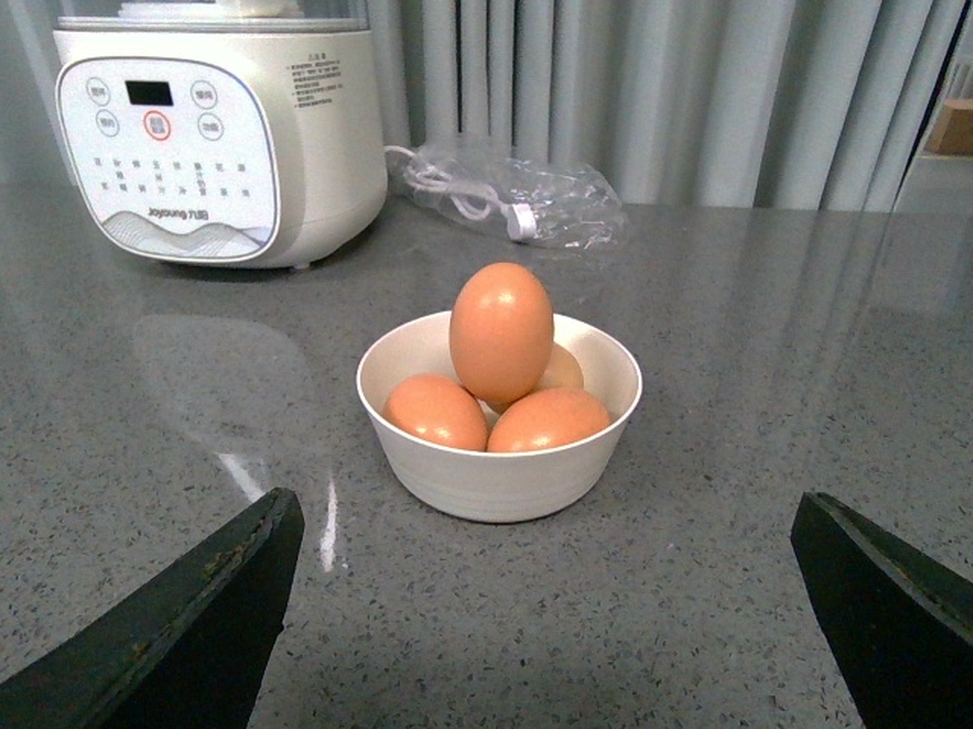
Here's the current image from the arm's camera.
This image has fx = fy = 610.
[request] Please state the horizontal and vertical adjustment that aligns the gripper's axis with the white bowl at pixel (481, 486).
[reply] Left: 1.1 centimetres, down: 7.6 centimetres.
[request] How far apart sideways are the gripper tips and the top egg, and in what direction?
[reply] Left: 0.3 centimetres.
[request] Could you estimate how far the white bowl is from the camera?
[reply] 21.8 centimetres.
